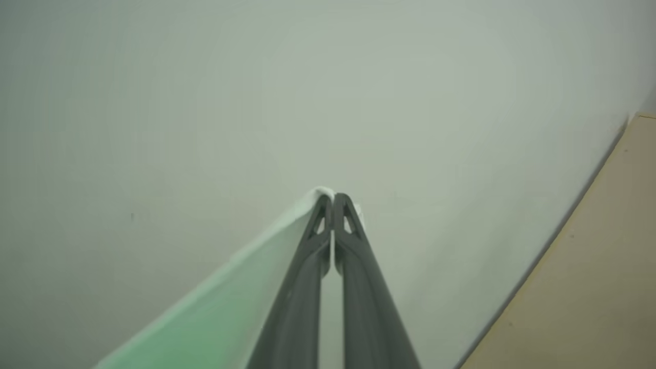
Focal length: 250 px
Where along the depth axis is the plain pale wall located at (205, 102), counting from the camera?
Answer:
35.7 cm
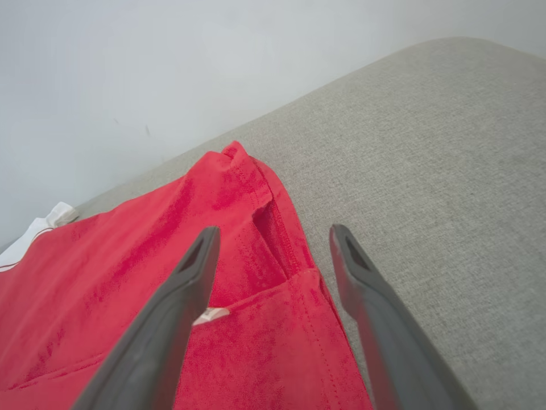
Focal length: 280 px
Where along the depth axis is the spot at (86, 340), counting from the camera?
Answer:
20.1 cm
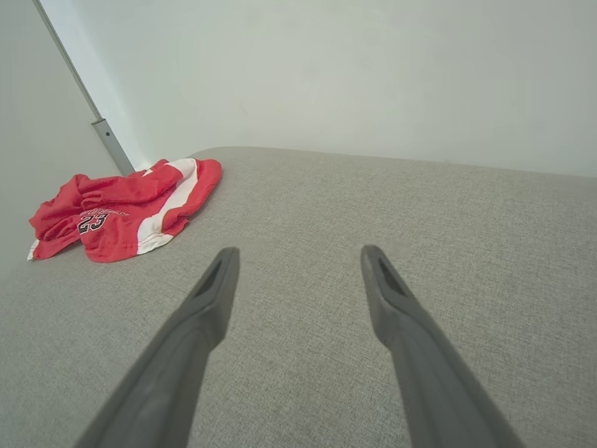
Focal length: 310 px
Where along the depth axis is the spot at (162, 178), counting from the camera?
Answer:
45.9 cm
